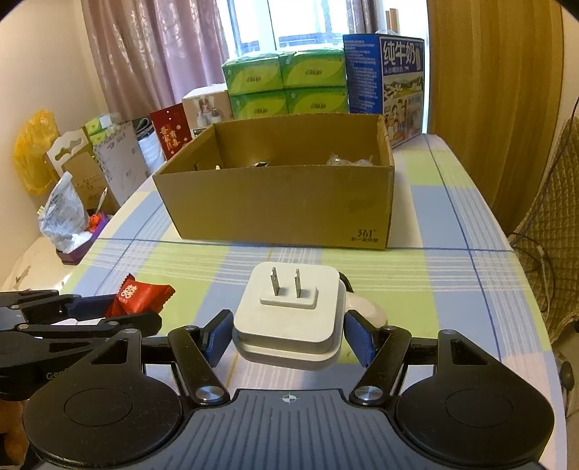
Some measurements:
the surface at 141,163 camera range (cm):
128
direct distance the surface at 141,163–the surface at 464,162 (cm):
149
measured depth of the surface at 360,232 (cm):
35
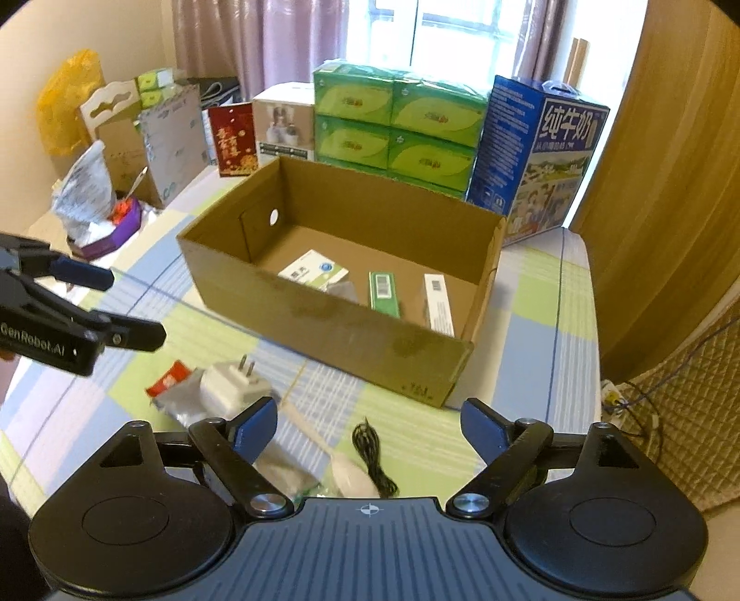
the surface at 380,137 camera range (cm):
48
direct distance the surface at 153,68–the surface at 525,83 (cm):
190
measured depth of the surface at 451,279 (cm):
49
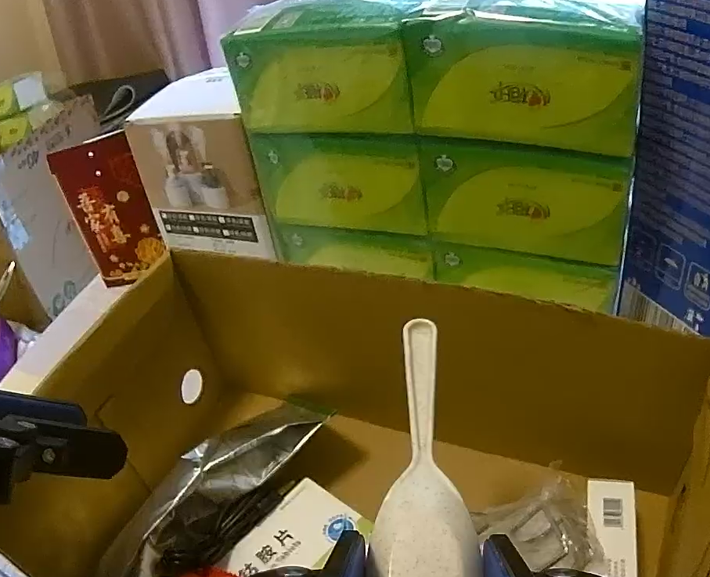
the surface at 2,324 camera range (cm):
100
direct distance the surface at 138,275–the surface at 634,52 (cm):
49
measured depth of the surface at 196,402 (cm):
40
